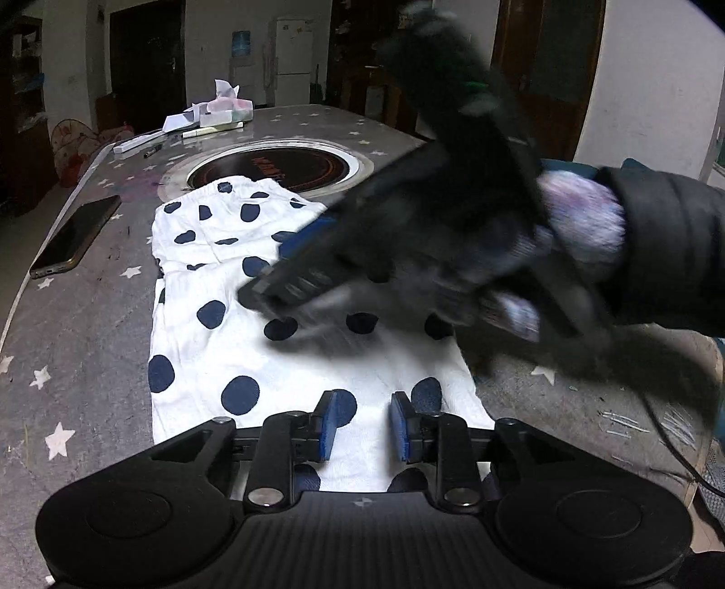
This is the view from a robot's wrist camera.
- The grey star-print table located at column 81, row 325 and the spot at column 324, row 47: which of them is farther from the lens?
- the spot at column 324, row 47
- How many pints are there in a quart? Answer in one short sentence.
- There are two pints in a quart.
- Tell which is farther away: the spot at column 390, row 251 or the spot at column 234, row 298.
- the spot at column 234, row 298
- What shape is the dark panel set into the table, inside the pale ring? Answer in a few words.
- It is round.
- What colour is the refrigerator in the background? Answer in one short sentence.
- The refrigerator is white.
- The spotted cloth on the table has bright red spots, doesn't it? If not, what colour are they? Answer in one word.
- Navy
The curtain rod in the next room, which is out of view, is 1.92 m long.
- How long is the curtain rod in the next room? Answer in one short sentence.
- The curtain rod is 1.92 m long.
- Is the tissue box located at column 226, row 115 farther from the camera than the round inset burner located at column 272, row 165? (yes/no)
- yes
- what is the distance from camera to the spot at column 602, row 123 minus the distance to the spot at column 431, row 290
[mm]
- 1152 mm
